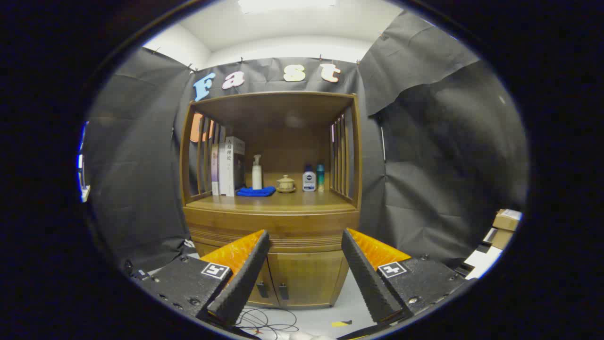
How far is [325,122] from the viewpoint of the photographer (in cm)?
65.1

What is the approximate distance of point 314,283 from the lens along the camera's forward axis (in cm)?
39.4

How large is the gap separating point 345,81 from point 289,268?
4.753ft

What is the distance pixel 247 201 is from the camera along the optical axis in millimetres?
481

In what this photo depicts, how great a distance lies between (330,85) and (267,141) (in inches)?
32.29

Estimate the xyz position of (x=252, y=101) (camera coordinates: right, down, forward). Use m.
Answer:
(-0.171, -0.259, 0.410)

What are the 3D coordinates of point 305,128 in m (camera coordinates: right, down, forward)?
(-0.004, -0.248, 0.726)

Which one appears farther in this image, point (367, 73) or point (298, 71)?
point (298, 71)

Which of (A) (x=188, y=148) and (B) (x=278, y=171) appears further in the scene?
(B) (x=278, y=171)

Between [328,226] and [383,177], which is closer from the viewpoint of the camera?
[328,226]

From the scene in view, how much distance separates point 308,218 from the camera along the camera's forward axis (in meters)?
0.381

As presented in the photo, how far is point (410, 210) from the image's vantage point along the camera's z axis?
0.694 metres

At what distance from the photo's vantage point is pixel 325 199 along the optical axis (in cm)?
52.9

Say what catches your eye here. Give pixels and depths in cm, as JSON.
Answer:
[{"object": "folded blue cloth", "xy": [256, 192], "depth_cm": 57.5}, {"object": "wooden cabinet", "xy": [271, 222], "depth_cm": 37.4}, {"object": "countertop stand upright books", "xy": [229, 166], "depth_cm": 53.9}, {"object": "white pump bottle", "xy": [256, 173], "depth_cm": 66.9}, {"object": "small lidded pot", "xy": [285, 183], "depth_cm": 65.2}]

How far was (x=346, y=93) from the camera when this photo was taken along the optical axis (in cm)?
102.9

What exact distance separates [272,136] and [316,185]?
351 mm

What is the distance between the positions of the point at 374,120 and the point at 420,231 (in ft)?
2.958

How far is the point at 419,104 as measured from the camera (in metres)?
0.599
